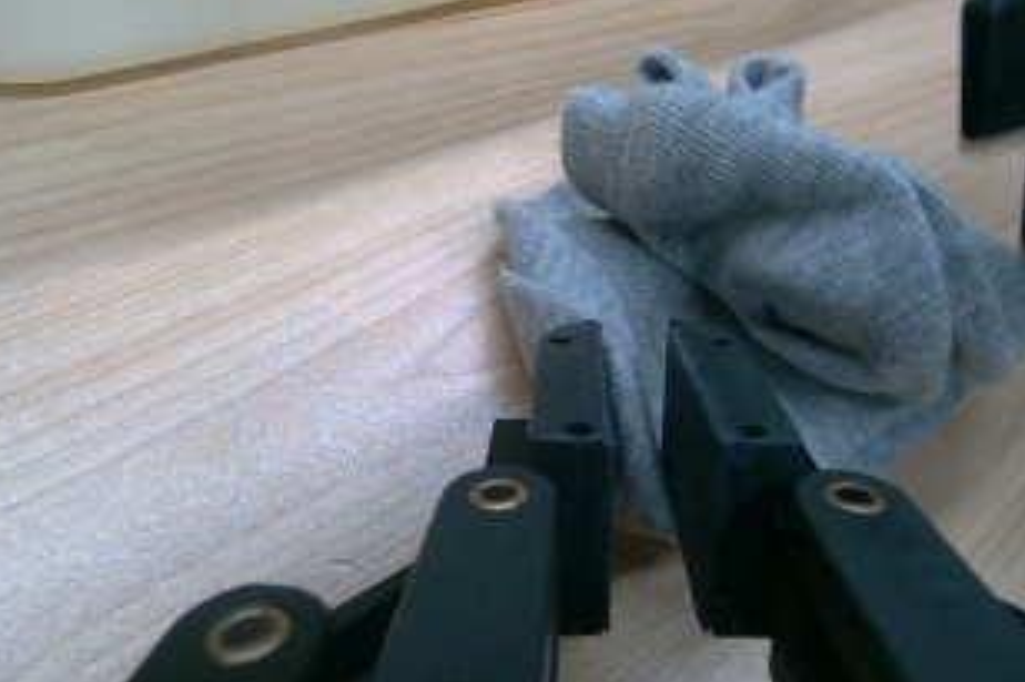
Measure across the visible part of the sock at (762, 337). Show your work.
Real size ≈ 6.9 cm
Endpoints: (568, 179), (903, 452)
Apparent size = √((903 − 568)² + (452 − 179)²) = 432 px
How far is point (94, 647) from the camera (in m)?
0.087
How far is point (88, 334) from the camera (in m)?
0.108
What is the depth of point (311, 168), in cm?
13.8
